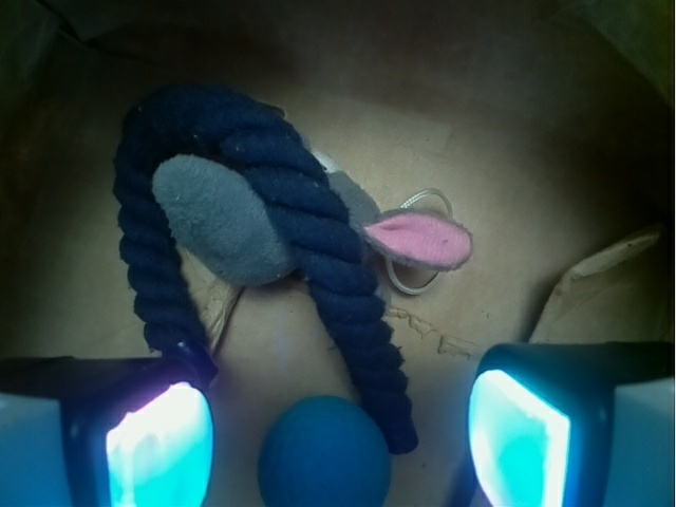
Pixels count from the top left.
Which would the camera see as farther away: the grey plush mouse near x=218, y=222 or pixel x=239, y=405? pixel x=239, y=405
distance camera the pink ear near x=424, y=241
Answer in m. 0.090 metres
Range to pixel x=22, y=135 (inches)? 4.7 inches
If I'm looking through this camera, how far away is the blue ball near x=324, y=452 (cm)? 9.5 centimetres
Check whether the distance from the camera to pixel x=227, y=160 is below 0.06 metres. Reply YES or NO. NO
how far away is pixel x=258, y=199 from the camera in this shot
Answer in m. 0.081 metres
